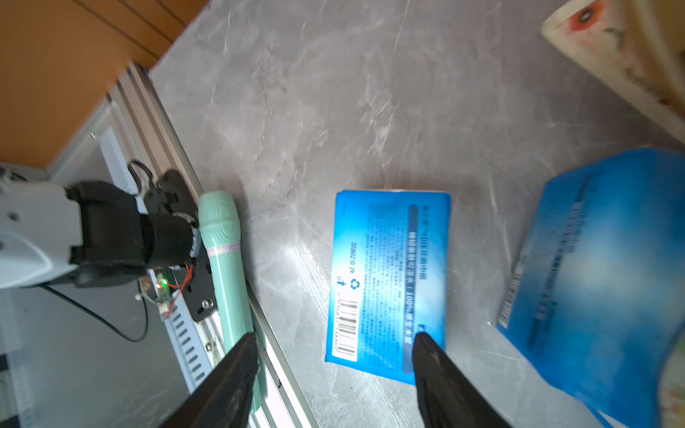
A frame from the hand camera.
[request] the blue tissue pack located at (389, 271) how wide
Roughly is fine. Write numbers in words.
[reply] eight centimetres
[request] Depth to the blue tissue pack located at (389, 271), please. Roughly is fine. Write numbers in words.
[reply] eighteen centimetres
